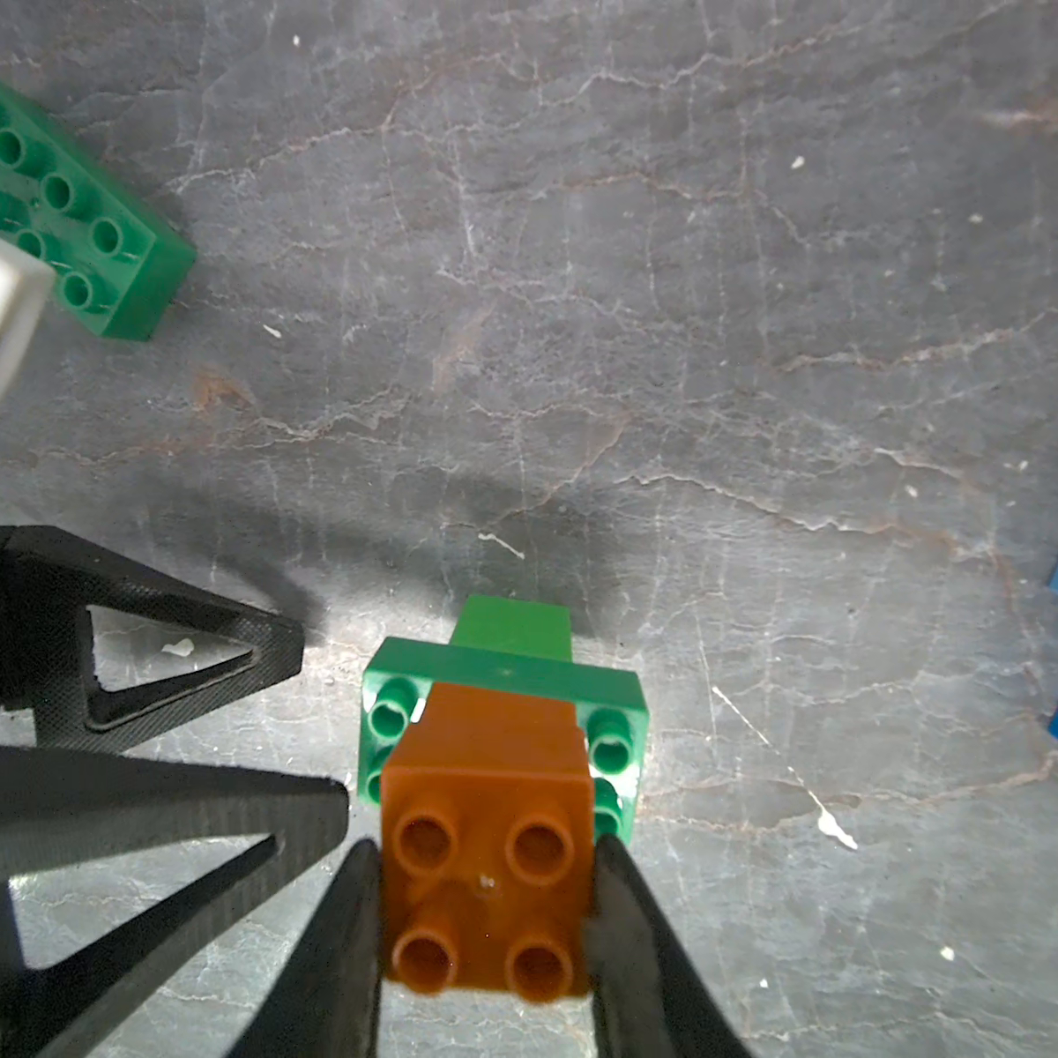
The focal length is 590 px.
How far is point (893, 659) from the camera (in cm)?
17.5
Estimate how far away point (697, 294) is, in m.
0.162
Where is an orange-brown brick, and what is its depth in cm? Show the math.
Pixel: (488, 791)
Edge pixels: (383, 838), (592, 846)
Apparent size = √((592 - 383)² + (846 - 838)²) = 209 px
Physical size ≈ 3.0 cm
Distance from the camera = focal length × physical size / apparent size = 590 × 3.0 / 209 = 8.5 cm
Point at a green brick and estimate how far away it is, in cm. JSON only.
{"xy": [5, 167], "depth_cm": 15.4}
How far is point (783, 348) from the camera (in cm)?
16.2
